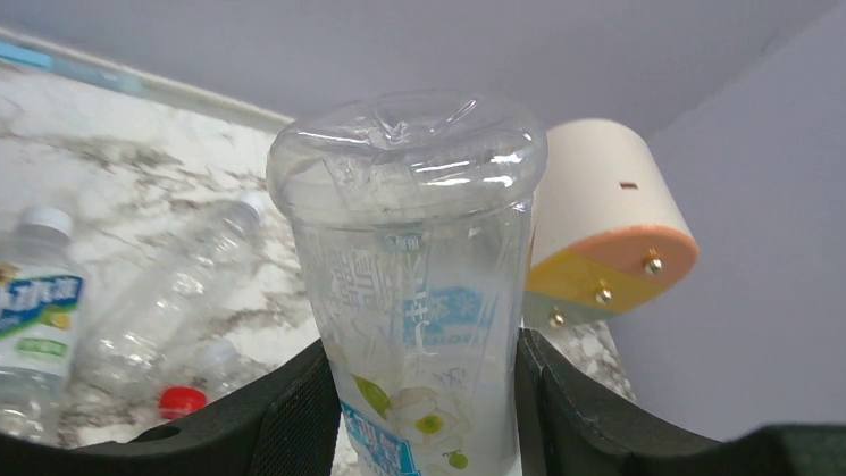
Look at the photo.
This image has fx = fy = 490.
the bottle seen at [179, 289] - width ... 6.4 cm
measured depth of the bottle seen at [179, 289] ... 43.0 cm
